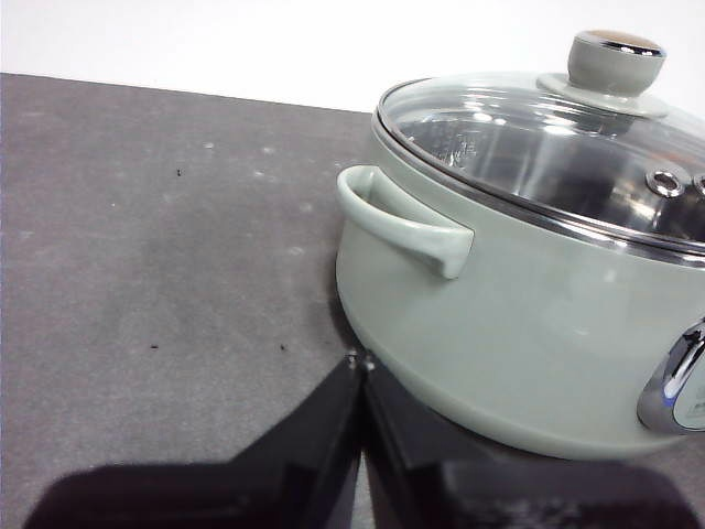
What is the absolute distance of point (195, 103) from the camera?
0.67 m

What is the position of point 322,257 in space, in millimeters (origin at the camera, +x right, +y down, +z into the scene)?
(-31, -6, 402)

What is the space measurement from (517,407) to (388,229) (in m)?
0.10

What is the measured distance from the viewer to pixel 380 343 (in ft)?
0.89

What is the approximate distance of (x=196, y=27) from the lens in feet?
2.20

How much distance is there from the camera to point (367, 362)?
12.1 cm

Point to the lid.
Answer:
[551,142]

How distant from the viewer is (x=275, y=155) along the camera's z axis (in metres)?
0.57

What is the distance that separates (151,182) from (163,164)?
43mm

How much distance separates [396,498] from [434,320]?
16.0 cm

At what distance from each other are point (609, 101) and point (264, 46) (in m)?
0.56

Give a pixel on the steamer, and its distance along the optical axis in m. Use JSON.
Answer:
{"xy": [530, 310], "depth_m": 0.210}

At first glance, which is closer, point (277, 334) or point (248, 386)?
point (248, 386)

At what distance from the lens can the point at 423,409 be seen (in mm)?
97

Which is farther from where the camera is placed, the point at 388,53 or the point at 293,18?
the point at 388,53

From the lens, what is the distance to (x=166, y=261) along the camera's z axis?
0.36 meters

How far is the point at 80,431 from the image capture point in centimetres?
23.8

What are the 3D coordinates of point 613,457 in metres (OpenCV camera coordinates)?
(0.122, 0.093, 0.243)

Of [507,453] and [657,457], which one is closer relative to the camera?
[507,453]
